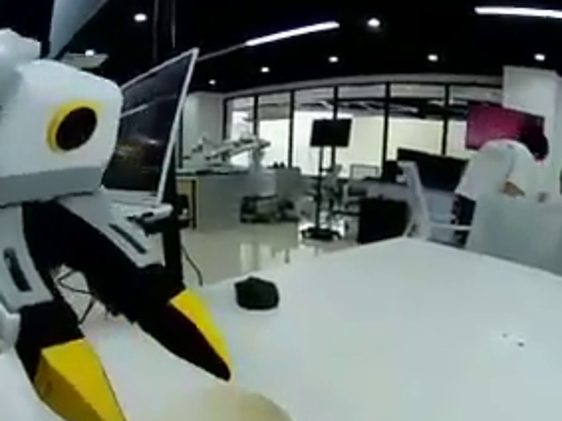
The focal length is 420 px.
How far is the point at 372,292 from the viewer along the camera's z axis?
714 mm

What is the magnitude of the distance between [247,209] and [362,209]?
1663 mm

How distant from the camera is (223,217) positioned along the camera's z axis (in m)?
5.25

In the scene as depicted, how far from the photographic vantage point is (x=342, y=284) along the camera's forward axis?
0.76 m

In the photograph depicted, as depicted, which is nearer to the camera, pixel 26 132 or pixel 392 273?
pixel 26 132

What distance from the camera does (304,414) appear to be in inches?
13.88

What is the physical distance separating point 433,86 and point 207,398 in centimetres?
601.6

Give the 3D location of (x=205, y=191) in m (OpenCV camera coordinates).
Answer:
(-0.906, -0.250, 5.065)

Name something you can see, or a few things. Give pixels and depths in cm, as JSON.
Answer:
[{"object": "white table", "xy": [531, 416], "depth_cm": 33.6}]

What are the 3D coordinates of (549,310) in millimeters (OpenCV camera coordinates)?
(509, 158, 664)

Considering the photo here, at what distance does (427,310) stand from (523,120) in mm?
2671

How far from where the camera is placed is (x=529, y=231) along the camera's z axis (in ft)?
3.39

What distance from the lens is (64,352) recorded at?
13.8 centimetres

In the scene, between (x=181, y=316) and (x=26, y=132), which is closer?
(x=26, y=132)

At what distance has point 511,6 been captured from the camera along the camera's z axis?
114.90 inches

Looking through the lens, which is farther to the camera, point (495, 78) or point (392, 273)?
point (495, 78)

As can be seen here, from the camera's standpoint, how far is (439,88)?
17.837 feet

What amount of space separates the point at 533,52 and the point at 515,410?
508.4 centimetres
